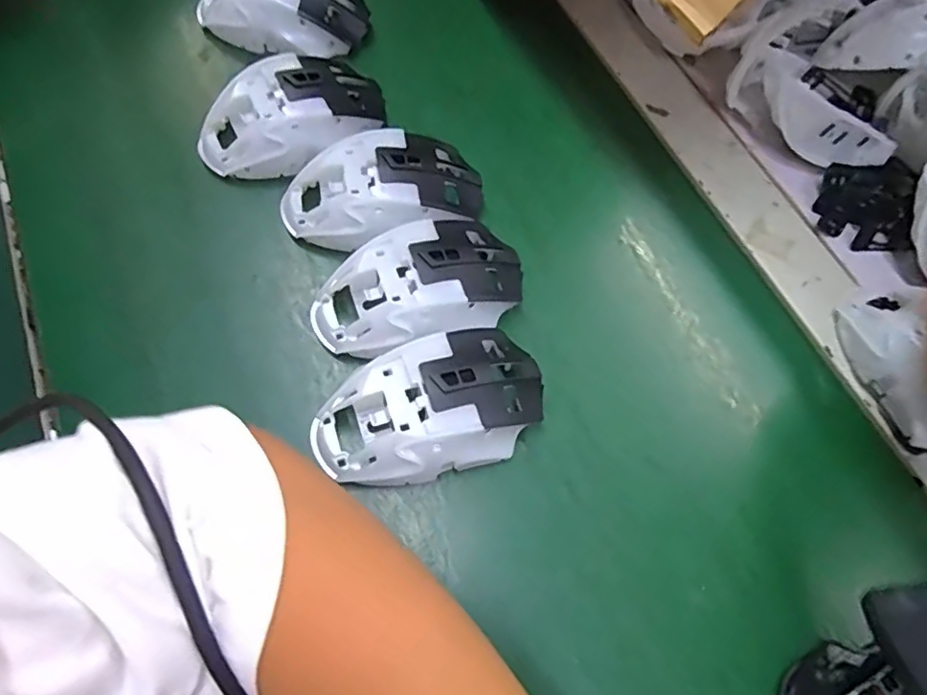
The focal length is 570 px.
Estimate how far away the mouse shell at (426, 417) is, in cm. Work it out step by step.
Edges: (310, 442), (542, 377)
True span ≈ 11.8 cm
Apparent span = √((542 - 310)² + (442 - 377)²) = 241 px
Depth = focal length × true span / apparent span = 570 × 11.8 / 241 = 27.9 cm
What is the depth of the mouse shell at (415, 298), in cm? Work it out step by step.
Edges: (309, 315), (520, 261)
True span ≈ 11.6 cm
Apparent span = √((520 - 309)² + (315 - 261)²) = 218 px
Depth = focal length × true span / apparent span = 570 × 11.6 / 218 = 30.3 cm
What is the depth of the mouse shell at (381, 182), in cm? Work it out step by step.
Edges: (283, 223), (477, 171)
True span ≈ 11.5 cm
Apparent span = √((477 - 283)² + (223 - 171)²) = 201 px
Depth = focal length × true span / apparent span = 570 × 11.5 / 201 = 32.6 cm
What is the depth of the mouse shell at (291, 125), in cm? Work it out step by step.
Edges: (208, 168), (371, 78)
True span ≈ 11.1 cm
Apparent span = √((371 - 208)² + (168 - 78)²) = 186 px
Depth = focal length × true span / apparent span = 570 × 11.1 / 186 = 34.0 cm
